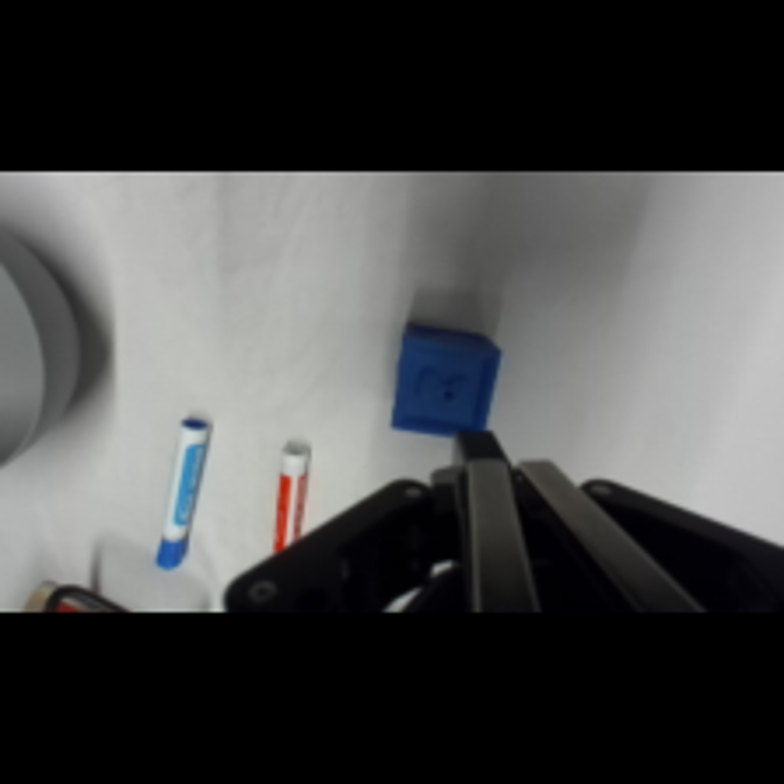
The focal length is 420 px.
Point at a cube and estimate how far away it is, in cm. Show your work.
Position in the image: (446, 376)
Edges: (401, 376), (491, 390)
Apparent span = sqrt((491 - 401)**2 + (390 - 376)**2) = 91 px
Real span ~ 4.9 cm
Distance = focal length * real span / apparent span = 420 * 4.9 / 91 = 22.6 cm
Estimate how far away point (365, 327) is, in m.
0.274
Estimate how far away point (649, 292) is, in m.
0.259
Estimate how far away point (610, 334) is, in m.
0.267
